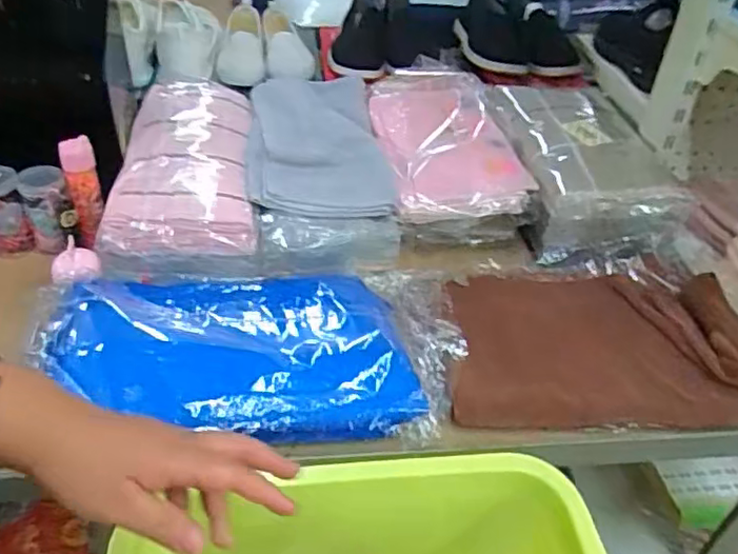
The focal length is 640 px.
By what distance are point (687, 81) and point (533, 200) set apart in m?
0.254

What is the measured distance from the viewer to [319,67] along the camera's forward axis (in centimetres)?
107.6

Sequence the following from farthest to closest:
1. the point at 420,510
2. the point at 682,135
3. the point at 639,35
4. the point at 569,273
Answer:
the point at 639,35 > the point at 682,135 > the point at 569,273 > the point at 420,510

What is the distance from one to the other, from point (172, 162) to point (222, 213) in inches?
4.31

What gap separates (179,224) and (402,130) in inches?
14.57

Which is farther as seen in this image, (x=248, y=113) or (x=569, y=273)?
(x=248, y=113)

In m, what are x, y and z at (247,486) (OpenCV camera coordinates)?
(-0.073, 0.126, 0.387)

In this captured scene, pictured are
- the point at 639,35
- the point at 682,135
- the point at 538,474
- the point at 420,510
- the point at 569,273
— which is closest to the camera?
the point at 538,474

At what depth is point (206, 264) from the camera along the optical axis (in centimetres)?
75.8

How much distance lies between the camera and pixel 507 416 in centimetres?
64.3

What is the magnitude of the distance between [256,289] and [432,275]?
0.737ft

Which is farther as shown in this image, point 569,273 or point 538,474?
point 569,273

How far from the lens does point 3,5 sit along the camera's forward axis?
2.616 ft

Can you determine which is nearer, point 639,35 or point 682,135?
point 682,135

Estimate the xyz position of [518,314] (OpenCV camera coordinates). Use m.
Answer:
(0.176, 0.044, 0.762)

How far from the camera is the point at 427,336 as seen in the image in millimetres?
715

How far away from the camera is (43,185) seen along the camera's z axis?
78.1 centimetres

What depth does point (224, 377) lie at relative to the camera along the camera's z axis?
0.605m

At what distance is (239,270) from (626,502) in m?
0.780

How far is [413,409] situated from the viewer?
2.002 feet

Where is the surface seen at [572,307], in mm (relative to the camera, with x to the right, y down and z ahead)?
(241, 36, 768)

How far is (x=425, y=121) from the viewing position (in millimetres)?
930

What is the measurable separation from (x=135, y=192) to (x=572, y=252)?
0.540 metres
